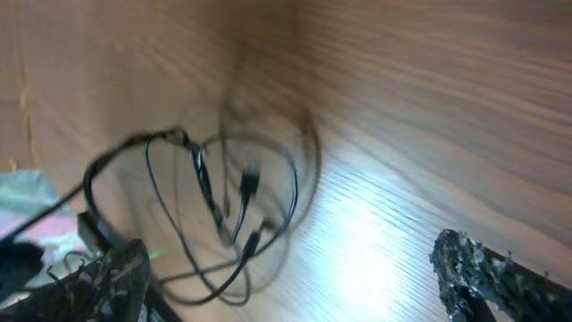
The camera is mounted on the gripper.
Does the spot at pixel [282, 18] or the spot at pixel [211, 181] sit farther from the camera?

The spot at pixel [211, 181].

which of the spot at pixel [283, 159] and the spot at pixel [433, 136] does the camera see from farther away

The spot at pixel [283, 159].

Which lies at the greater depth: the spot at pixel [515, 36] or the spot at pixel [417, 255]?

The spot at pixel [417, 255].

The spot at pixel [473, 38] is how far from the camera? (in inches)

About 7.0 inches.

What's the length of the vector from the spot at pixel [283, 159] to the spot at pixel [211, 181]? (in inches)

About 4.7 inches.

